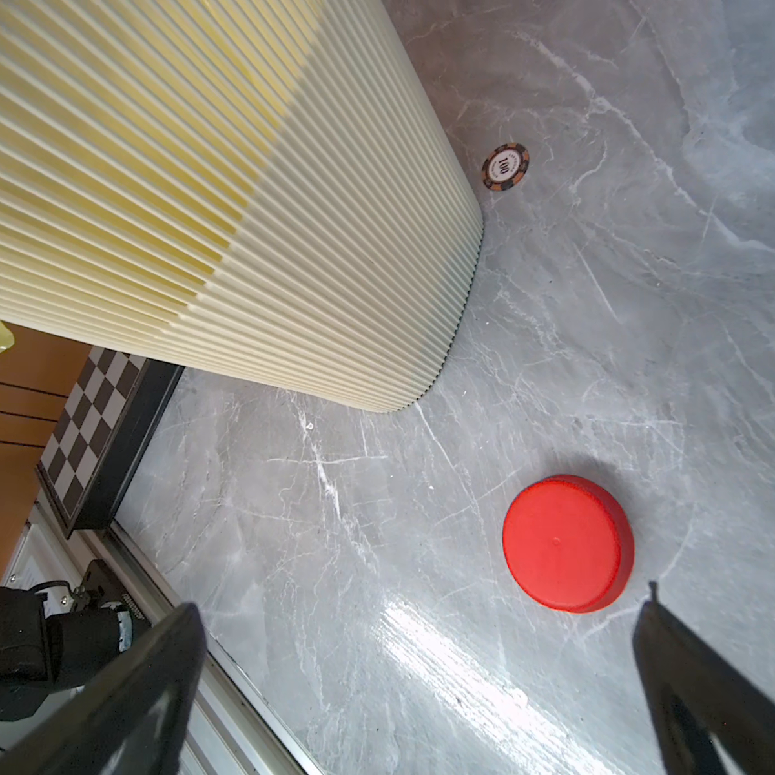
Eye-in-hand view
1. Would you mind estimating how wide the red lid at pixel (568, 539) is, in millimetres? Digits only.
69
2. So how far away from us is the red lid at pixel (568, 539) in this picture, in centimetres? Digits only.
23.7
